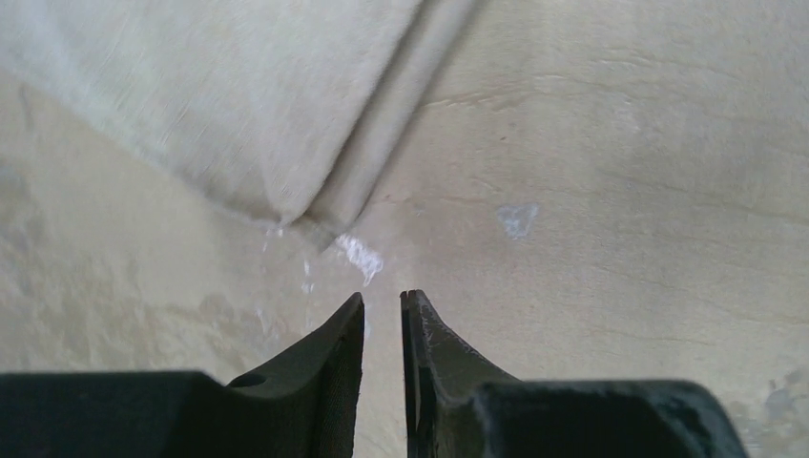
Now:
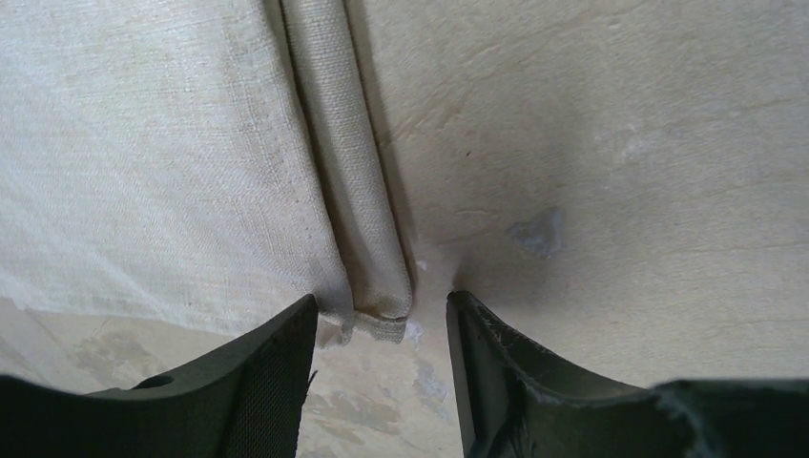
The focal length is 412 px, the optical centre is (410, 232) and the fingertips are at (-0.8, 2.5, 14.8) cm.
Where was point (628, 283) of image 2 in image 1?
[554, 278]
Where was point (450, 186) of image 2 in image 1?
[477, 156]
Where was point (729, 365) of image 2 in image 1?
[585, 362]
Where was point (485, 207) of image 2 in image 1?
[492, 182]
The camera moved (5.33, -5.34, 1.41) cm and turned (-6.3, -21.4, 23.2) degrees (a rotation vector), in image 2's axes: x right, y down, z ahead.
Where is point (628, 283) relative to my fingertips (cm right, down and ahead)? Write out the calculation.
Match in image 1: (554, 278)
Lens distortion: small
With the camera's turn undone = (554, 278) rotated by (6.3, 21.4, -23.2) degrees = (759, 127)
Shift in y = 127 - 283 = -156 px
Pixels from centre = 127 - 232 = -105 px
Depth = (focal length × move down - pixels from centre × move ahead) / shift = (412 × (-5.34) - (-105) × 1.41) / (-156) = (-2200.08 - (-148.05)) / (-156) = -2052.03 / (-156) = 13.2 cm
Right of the camera = (x - centre x) × depth / focal length = (628 - 410) × 13.2 / 412 = 7.0 cm
Down from the camera = (y - centre y) × depth / focal length = (283 - 232) × 13.2 / 412 = 1.6 cm
From the fingertips = (right, down, depth) - fingertips = (7.0, 1.6, 13.2) - (-0.8, 2.5, 14.8) = (7.8, -0.9, -1.6) cm
Is that point where the fingertips would close? no
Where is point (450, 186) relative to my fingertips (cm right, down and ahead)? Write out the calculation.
Match in image 1: (477, 156)
Lens distortion: small
With the camera's turn undone = (477, 156) rotated by (6.3, 21.4, -23.2) degrees = (600, 37)
Shift in x = 600 - 450 = 150 px
Pixels from centre = 600 - 410 = 190 px
Depth = (focal length × move right - pixels from centre × move ahead) / shift = (412 × 5.33 - 190 × 1.41) / 150 = (2195.96 - 267.9) / 150 = 1928.06 / 150 = 12.9 cm
Right of the camera = (x - centre x) × depth / focal length = (450 - 410) × 12.9 / 412 = 1.3 cm
Down from the camera = (y - centre y) × depth / focal length = (186 - 232) × 12.9 / 412 = -1.4 cm
From the fingertips = (right, down, depth) - fingertips = (1.3, -1.4, 12.9) - (-0.8, 2.5, 14.8) = (2.1, -3.9, -1.9) cm
Is that point where the fingertips would close? no
